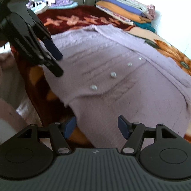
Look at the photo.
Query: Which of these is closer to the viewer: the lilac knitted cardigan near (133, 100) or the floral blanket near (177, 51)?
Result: That would be the lilac knitted cardigan.
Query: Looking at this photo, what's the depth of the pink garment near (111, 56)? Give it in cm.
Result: It's about 28.1 cm away.
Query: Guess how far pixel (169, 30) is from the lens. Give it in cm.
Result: 67.4 cm or so.
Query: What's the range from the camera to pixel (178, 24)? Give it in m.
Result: Estimated at 0.572 m.
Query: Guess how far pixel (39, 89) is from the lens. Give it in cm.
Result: 18.9 cm.
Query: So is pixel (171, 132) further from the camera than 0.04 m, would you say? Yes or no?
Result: Yes.
